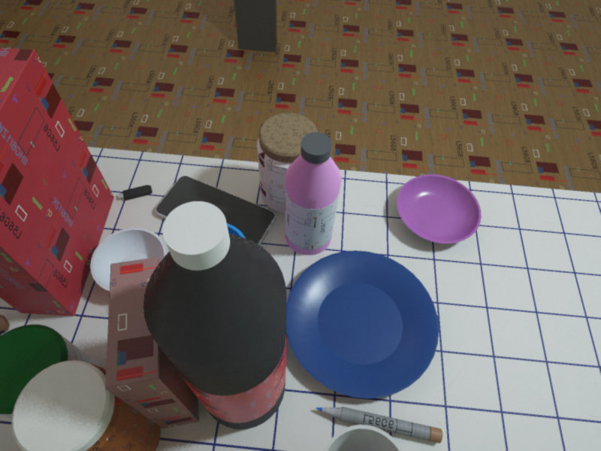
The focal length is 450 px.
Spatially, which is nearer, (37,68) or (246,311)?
(246,311)

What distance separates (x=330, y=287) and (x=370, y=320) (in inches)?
2.37

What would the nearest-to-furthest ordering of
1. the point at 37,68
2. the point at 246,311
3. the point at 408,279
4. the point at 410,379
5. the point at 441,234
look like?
the point at 246,311
the point at 37,68
the point at 410,379
the point at 408,279
the point at 441,234

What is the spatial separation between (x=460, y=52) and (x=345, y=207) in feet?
5.588

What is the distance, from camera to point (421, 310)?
51.4cm

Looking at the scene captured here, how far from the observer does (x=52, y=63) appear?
6.132 ft

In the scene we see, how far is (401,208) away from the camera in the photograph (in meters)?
0.586

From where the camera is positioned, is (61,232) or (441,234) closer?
(61,232)

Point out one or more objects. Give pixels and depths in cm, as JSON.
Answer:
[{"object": "plug", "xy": [135, 192], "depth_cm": 59.8}, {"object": "marker", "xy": [385, 423], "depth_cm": 44.7}, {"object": "bottle", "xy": [220, 316], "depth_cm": 24.1}]

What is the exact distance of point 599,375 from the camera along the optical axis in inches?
19.42

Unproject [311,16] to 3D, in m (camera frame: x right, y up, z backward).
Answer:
(0.051, 0.977, -2.103)

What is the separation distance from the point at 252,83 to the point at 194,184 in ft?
4.414

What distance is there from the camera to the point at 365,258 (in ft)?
1.791

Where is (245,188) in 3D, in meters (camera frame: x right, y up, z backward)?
(-0.075, 0.051, -0.615)

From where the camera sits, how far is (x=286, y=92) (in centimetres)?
182.0

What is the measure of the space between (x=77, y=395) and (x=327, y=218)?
0.959 feet

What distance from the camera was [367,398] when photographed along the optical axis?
457 millimetres

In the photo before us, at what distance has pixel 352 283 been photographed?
1.770 feet
